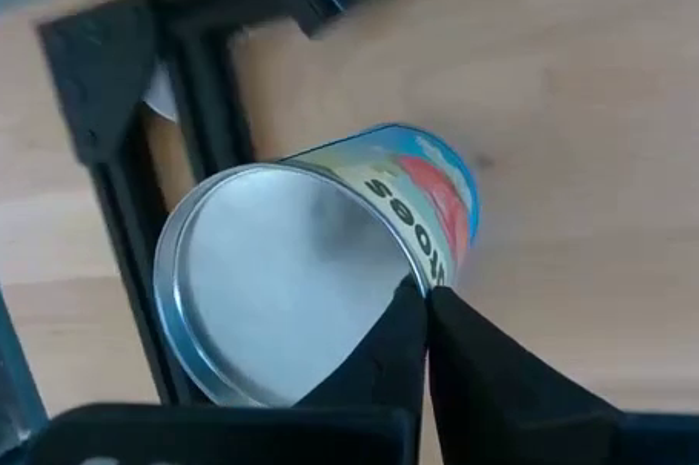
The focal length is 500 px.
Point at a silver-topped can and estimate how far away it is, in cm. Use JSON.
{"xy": [298, 234], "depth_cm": 12.4}
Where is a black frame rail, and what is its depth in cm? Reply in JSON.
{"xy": [172, 25], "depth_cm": 19.2}
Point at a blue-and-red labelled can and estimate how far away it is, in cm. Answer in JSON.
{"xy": [394, 163], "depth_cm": 13.2}
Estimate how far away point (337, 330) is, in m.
0.129
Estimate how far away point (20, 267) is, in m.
0.284
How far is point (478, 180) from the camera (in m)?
0.190
